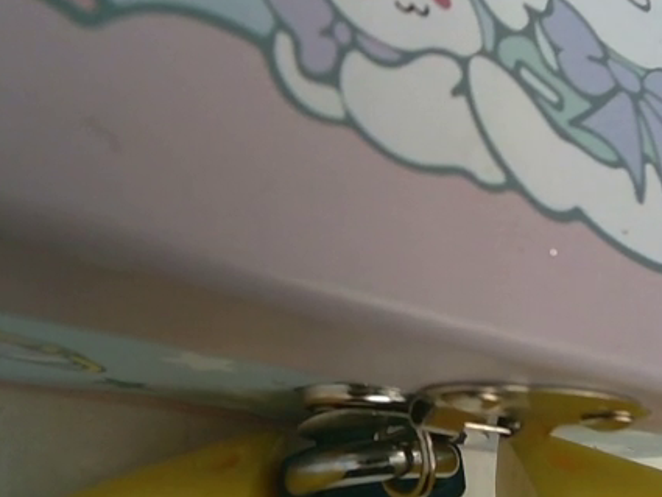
From where this photo was taken, how far away is point (64, 187), in cm? -> The depth is 3.6 centimetres.
How far into the scene is point (427, 289), counting from the camera, in cm? -> It's 4.6 centimetres away.
How far away does point (92, 482) sit from the point where this was shot, in cm? -> Close to 9.1 centimetres.
Tell me the distance from the viewpoint to point (424, 250). Measure in cm. -> I'd say 4.7 centimetres.
Camera distance of point (42, 424), in cm? -> 9.0 centimetres from the camera.
what is distance of point (360, 410) to the camera
Measure in cm. -> It's about 7.8 centimetres away.
